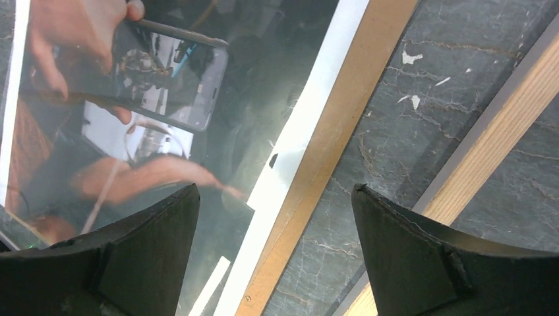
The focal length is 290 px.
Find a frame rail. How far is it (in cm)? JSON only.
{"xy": [507, 125], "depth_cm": 14.9}
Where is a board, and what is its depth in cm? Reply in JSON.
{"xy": [349, 112], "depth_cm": 17.5}
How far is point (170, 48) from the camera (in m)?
0.213
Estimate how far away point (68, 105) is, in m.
0.257
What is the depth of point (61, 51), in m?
0.251
